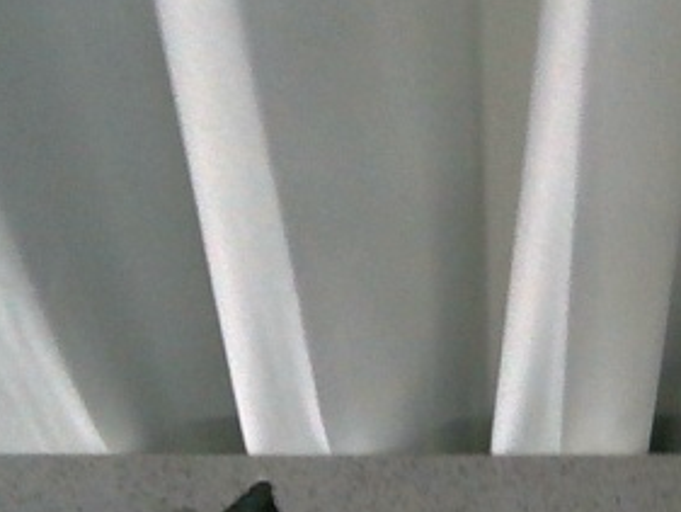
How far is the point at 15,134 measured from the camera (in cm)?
43.5

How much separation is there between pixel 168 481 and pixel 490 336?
18.7 cm

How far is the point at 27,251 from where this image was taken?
0.47m

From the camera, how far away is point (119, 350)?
1.734ft

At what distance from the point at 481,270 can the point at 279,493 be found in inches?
6.16

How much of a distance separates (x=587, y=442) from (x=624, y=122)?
19.6cm

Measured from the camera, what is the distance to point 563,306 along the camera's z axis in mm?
441

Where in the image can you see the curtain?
[517, 86]

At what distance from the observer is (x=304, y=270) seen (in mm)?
451

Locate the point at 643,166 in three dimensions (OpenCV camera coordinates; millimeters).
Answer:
(124, -37, 387)

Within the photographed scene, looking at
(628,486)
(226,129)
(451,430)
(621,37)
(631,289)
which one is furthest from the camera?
(451,430)

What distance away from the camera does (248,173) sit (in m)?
0.41

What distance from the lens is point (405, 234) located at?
454 mm

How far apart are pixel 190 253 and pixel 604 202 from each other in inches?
8.34

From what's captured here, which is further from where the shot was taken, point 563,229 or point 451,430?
point 451,430

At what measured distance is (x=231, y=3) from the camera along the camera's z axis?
36.1 centimetres

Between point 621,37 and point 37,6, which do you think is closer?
point 621,37

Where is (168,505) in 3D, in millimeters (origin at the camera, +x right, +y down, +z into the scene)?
(-87, 129, 509)
